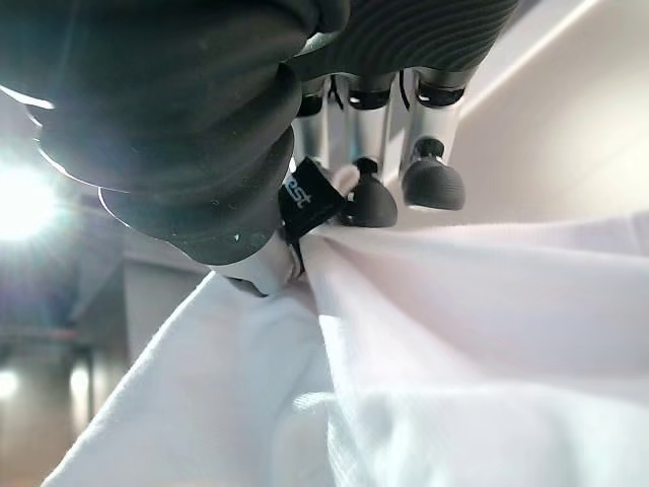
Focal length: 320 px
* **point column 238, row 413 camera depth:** 8.0 cm
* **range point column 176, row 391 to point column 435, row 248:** 8.4 cm
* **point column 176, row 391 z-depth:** 7.7 cm
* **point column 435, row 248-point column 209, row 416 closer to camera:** point column 209, row 416
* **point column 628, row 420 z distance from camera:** 7.1 cm
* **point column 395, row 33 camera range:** 6.6 cm
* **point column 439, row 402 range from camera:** 7.4 cm
